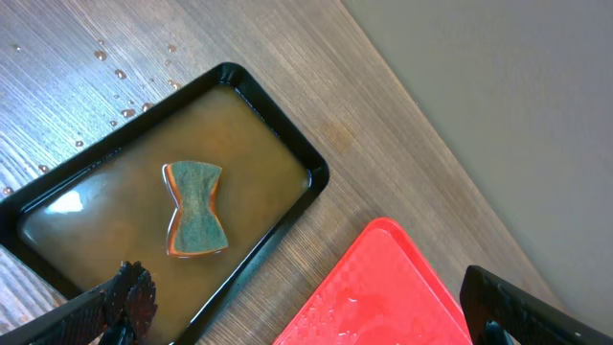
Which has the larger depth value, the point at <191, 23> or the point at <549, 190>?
the point at <549, 190>
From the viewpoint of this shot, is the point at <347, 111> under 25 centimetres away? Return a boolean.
false
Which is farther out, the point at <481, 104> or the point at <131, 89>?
the point at <481, 104>
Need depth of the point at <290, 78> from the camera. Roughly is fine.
44 centimetres
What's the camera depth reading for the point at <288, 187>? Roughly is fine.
39 centimetres
